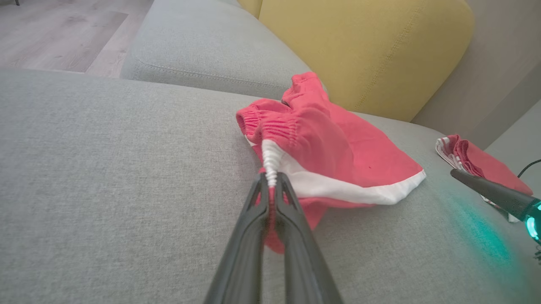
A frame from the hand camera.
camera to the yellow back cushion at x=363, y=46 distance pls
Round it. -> 59 cm
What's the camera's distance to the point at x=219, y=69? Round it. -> 49 cm
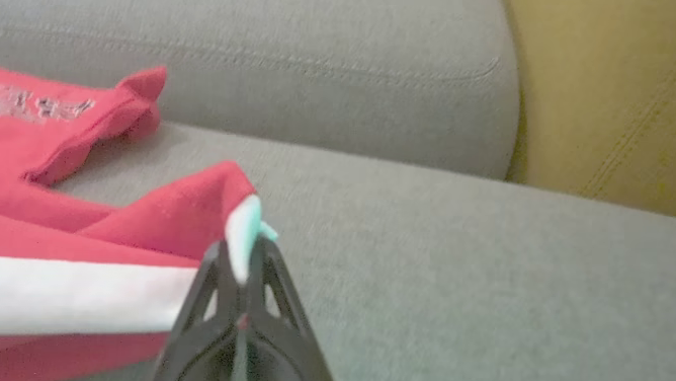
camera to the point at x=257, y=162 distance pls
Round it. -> 24 cm
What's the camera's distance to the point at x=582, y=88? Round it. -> 40 cm
